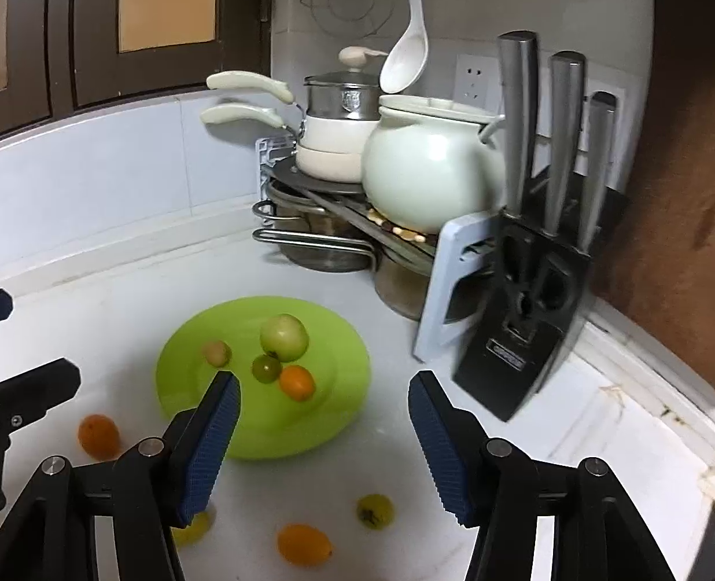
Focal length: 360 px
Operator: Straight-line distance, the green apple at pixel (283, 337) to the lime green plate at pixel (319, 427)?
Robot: 10.2 centimeters.
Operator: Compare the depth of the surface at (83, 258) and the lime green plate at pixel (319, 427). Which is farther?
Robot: The surface at (83, 258).
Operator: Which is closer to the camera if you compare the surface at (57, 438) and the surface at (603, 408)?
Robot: The surface at (57, 438).
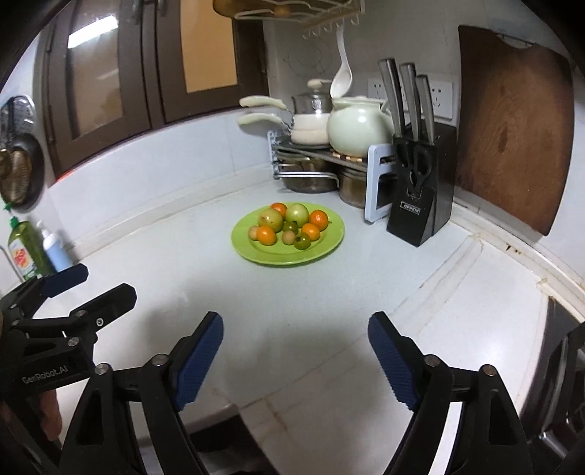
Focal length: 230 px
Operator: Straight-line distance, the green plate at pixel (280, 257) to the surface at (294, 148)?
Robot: 33.4 centimeters.
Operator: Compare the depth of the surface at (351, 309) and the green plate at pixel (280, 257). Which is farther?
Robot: The green plate at pixel (280, 257).
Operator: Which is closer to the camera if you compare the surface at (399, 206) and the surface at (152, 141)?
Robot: The surface at (399, 206).
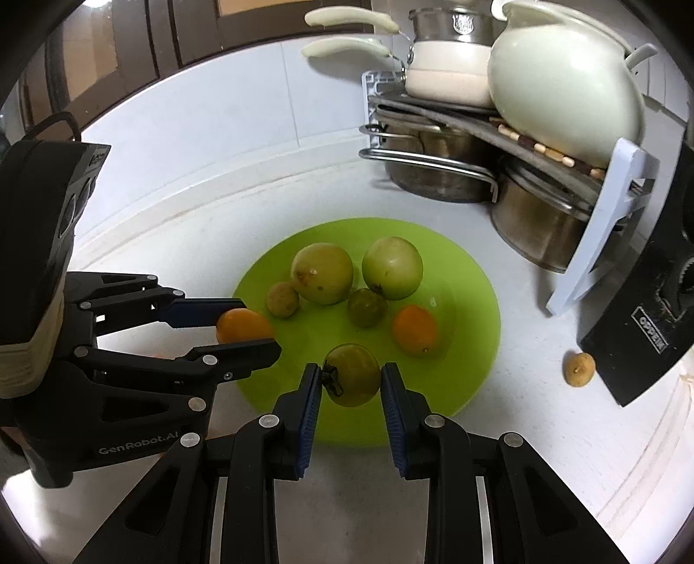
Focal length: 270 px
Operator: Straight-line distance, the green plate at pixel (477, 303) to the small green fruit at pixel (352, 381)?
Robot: 13.6 centimeters.
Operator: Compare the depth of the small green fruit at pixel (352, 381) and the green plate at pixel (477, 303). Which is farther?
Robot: The green plate.
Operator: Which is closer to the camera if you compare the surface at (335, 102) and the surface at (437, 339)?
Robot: The surface at (437, 339).
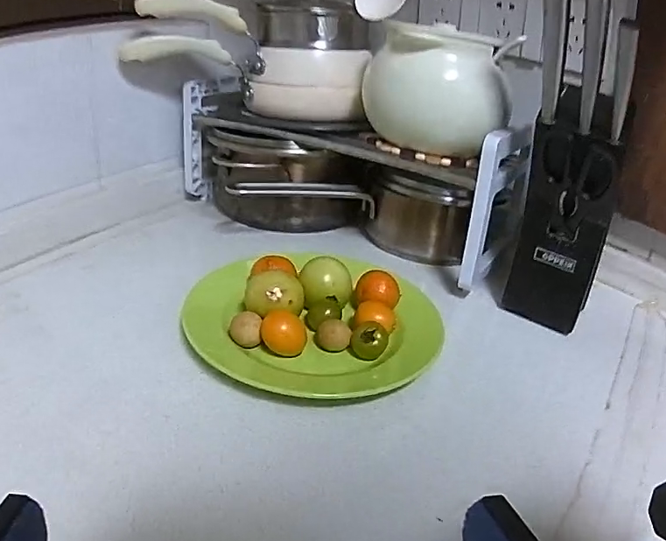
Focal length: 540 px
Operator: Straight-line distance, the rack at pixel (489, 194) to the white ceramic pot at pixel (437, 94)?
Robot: 10.5 centimeters.
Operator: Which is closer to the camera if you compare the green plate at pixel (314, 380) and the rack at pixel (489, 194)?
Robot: The green plate.
